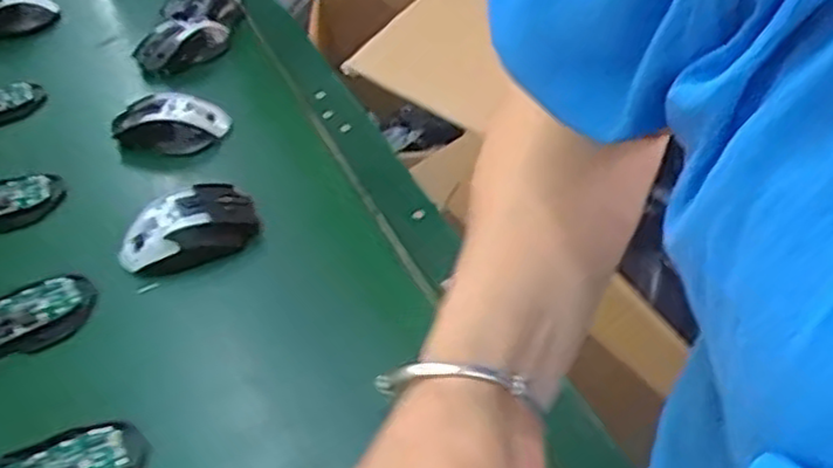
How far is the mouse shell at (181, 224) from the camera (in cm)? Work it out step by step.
Opposite edges: (117, 254), (254, 205)
Actual size ≈ 12.5 cm
Size in pixels = √((254 - 117)² + (254 - 205)²) = 145 px
Focal length ≈ 780 px
Depth = focal length · actual size / size in pixels = 780 · 12.5 / 145 = 67.2 cm
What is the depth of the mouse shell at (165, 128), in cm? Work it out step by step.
Opposite edges: (111, 123), (232, 123)
Actual size ≈ 12.4 cm
Size in pixels = 232 - 111 = 121 px
Depth = focal length · actual size / size in pixels = 780 · 12.4 / 121 = 79.9 cm
